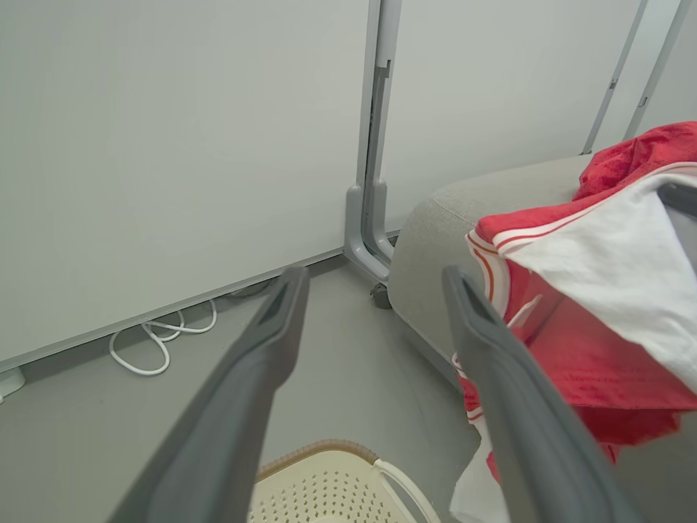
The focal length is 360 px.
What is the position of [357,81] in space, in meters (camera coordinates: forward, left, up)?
(0.686, -0.019, 0.355)

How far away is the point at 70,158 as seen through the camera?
505 millimetres

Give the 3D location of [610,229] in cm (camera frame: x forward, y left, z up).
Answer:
(16.1, -13.0, 1.6)

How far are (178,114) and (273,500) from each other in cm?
54.0

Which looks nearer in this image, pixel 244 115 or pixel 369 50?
pixel 244 115

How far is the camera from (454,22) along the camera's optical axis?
2.385 ft

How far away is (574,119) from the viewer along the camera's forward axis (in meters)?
1.20

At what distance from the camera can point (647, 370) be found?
141 mm

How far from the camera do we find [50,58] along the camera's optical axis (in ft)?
1.45

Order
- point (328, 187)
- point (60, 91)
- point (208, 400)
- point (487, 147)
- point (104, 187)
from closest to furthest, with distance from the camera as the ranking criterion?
point (208, 400) → point (60, 91) → point (104, 187) → point (328, 187) → point (487, 147)

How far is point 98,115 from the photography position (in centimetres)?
49.8

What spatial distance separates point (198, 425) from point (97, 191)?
0.60m

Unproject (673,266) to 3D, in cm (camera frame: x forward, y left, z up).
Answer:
(14.1, -14.6, -0.2)

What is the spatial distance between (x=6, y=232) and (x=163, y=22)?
35.7cm

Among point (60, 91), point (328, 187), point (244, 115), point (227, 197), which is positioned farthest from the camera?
point (328, 187)

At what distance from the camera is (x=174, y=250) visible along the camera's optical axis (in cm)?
65.6

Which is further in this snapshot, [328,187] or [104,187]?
[328,187]

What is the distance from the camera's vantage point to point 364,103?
2.359ft

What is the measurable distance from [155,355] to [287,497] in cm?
41.8

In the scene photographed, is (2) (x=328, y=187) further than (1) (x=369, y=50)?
Yes

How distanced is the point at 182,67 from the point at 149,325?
1.615 ft

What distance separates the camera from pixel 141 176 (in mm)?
565

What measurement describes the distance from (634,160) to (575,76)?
2.982 feet
